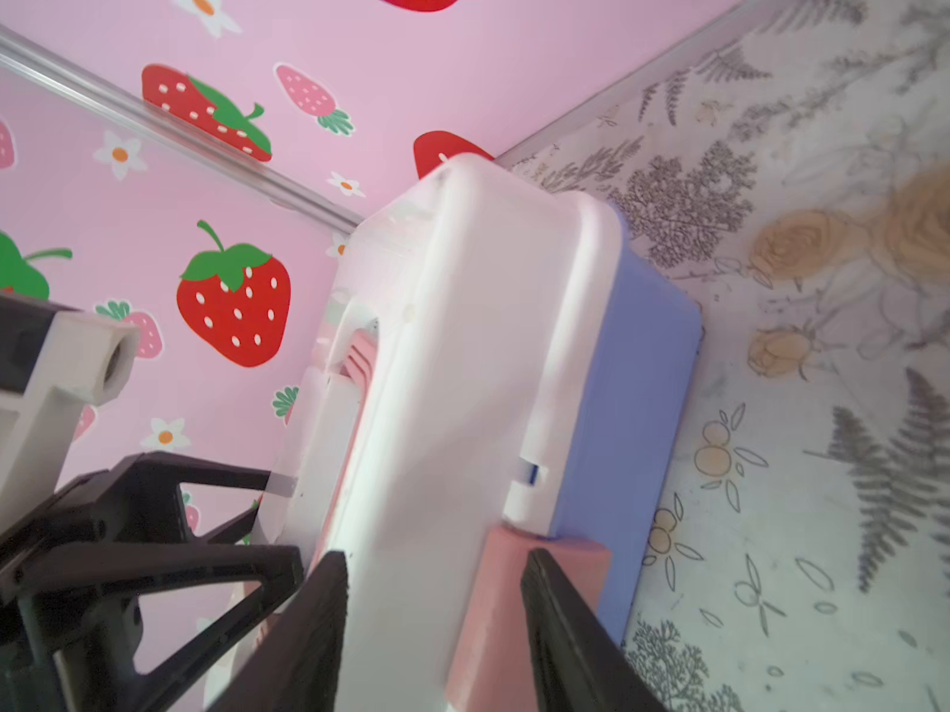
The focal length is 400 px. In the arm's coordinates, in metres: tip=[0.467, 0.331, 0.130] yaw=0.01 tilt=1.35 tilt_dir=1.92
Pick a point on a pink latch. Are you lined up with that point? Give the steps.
Pink latch: at (509, 555)
Where the gripper would land if lowered straight down: (695, 615)
Error right in the image ≈ -0.004 m
Error up in the image ≈ 0.009 m
Image right, in the arm's axes = (cos(yaw), sin(yaw)) = (cos(0.01), sin(0.01)) = (1.000, 0.010)
Image up, in the arm's axes = (-sin(yaw), cos(yaw)) = (-0.010, 1.000)
Move = error right × image right + error up × image up = -0.004 × (1.000, 0.010) + 0.009 × (-0.010, 1.000) = (-0.004, 0.009) m
New position = tip + move = (0.467, 0.331) + (-0.004, 0.009) = (0.463, 0.340) m
Distance to move = √((-0.004)² + 0.009²) = 0.010 m
Lined up (within 0.02 m)? 0.010 < 0.02, so yes
